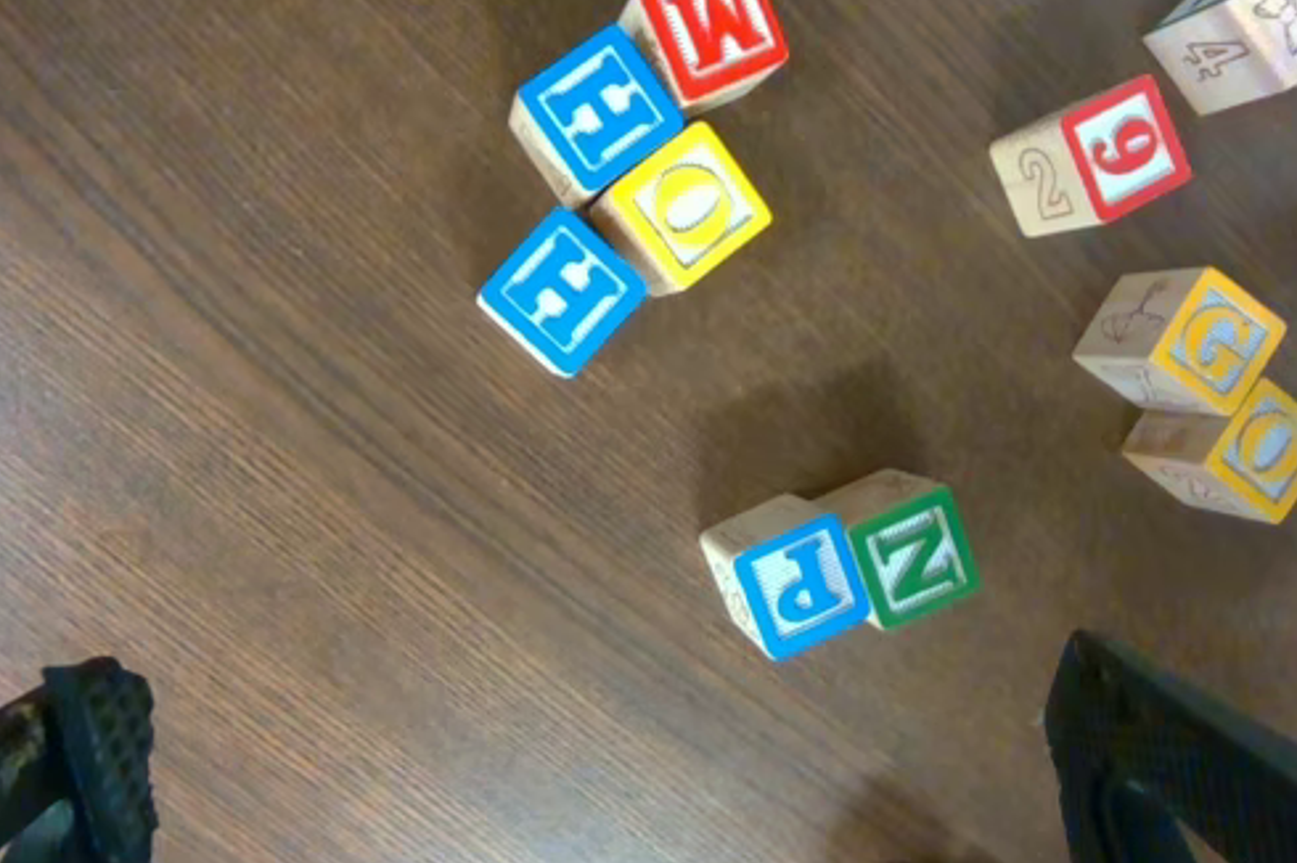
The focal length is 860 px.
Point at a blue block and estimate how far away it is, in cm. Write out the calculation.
Position in the image: (803, 591)
Edge pixels: (783, 534), (825, 640)
Size in pixels = √((825 - 783)² + (640 - 534)²) = 114 px
Real size ≈ 3.0 cm
Distance = focal length · real size / size in pixels = 860 · 3.0 / 114 = 22.6 cm
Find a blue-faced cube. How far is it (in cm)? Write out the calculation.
Position in the image: (591, 120)
Edge pixels: (556, 65), (628, 167)
Size in pixels = √((628 - 556)² + (167 - 65)²) = 125 px
Real size ≈ 2.9 cm
Distance = focal length · real size / size in pixels = 860 · 2.9 / 125 = 20.0 cm
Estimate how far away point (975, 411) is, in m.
0.25
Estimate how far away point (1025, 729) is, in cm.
26.1
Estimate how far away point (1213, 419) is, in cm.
23.5
